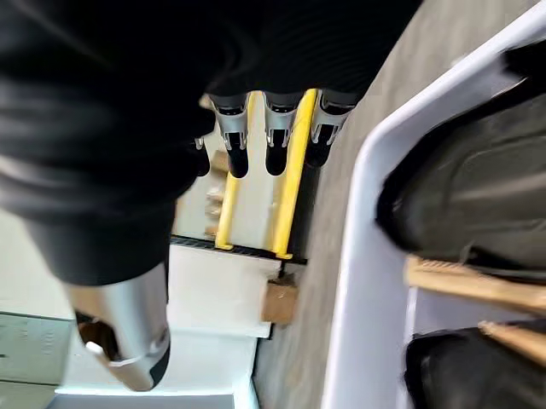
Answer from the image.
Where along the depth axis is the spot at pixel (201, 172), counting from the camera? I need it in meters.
around 0.124 meters

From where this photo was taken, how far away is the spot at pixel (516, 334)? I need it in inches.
around 6.9 inches

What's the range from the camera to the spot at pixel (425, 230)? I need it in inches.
around 9.2 inches

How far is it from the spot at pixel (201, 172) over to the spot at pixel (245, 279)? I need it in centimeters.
around 151.2 centimeters

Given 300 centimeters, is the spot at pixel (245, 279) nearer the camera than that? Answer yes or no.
yes

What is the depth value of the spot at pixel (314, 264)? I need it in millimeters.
around 1268 millimeters

